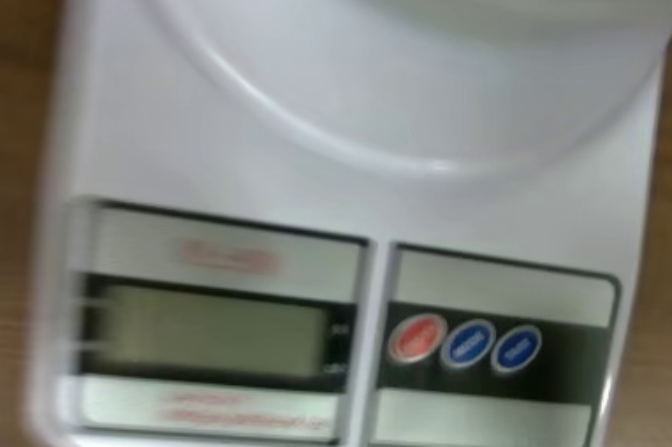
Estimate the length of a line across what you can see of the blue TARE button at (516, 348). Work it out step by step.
True size ≈ 1.6 cm
Endpoints: (495, 370), (536, 329)
Size in the image = √((536 - 495)² + (370 - 329)²) = 58 px
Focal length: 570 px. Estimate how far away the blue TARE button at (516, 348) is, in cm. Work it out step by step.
Depth = focal length · true size / size in the image = 570 · 1.6 / 58 = 15.7 cm
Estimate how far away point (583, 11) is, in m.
0.138
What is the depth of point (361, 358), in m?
0.150
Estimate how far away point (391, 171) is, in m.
0.138
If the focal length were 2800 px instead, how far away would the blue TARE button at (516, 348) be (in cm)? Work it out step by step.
Depth = focal length · true size / size in the image = 2800 · 1.6 / 58 = 77.2 cm
